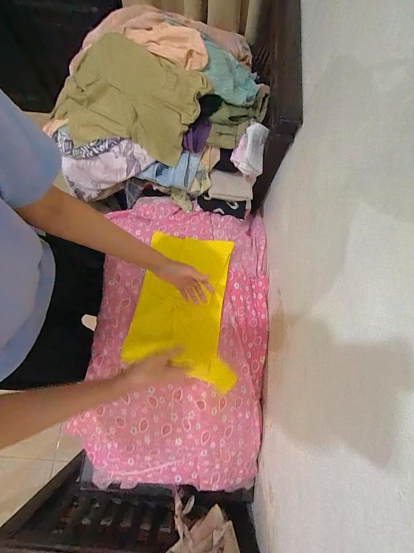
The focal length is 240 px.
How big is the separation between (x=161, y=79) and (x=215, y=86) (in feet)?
0.482

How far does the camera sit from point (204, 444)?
1.903 feet

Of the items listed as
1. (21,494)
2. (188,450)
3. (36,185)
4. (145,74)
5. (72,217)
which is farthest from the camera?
(21,494)

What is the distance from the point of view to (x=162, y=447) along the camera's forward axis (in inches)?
22.68

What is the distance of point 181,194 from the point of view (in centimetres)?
78.2

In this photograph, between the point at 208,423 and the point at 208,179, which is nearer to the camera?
the point at 208,423

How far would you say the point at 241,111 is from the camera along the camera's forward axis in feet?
2.359

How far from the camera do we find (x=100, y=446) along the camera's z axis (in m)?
0.640

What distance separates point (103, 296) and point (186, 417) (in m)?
0.378

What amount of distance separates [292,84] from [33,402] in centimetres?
111.4

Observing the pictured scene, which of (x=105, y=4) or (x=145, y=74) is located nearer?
(x=145, y=74)

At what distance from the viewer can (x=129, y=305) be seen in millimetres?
659

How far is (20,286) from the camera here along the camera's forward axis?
0.346 meters

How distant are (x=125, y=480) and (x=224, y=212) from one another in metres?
0.795

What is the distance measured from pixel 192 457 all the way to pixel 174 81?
953 mm

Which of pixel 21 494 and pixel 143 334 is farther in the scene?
pixel 21 494

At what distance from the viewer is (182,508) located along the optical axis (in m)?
0.599

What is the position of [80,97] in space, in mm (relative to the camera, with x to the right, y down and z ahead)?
(-371, -522, 715)

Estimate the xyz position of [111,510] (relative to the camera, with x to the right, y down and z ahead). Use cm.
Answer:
(-29.0, 71.3, 74.4)

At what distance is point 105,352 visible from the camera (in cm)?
63.3

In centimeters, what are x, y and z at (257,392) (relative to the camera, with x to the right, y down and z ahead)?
(13.7, 31.2, 66.0)

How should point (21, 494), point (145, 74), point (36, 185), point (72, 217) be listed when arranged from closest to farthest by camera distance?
1. point (36, 185)
2. point (72, 217)
3. point (145, 74)
4. point (21, 494)

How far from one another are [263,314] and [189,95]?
24.95 inches
